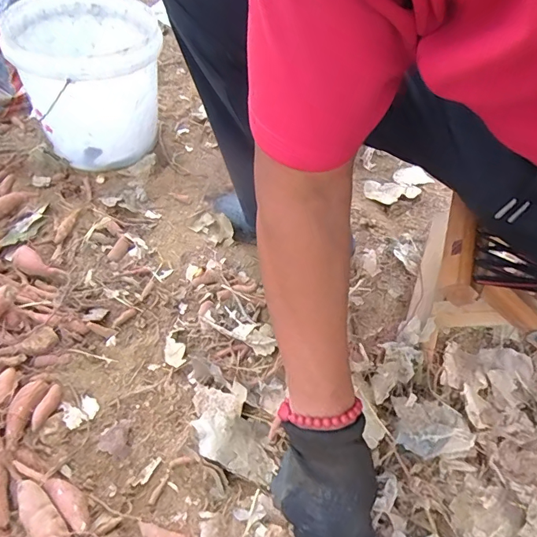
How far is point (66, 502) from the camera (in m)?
0.423
